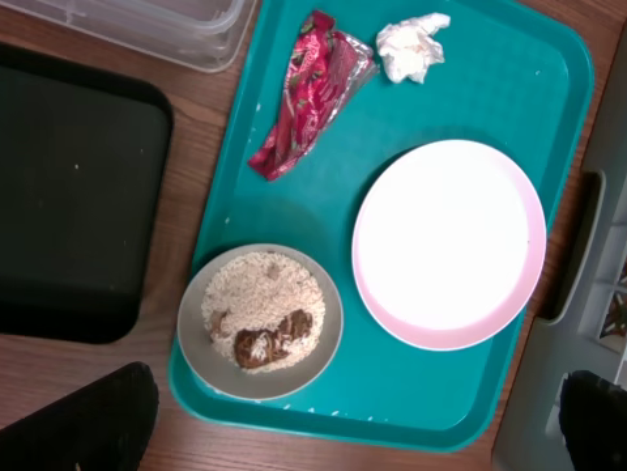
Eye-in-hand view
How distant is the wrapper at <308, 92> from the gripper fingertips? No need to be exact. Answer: Looks like 11 in.
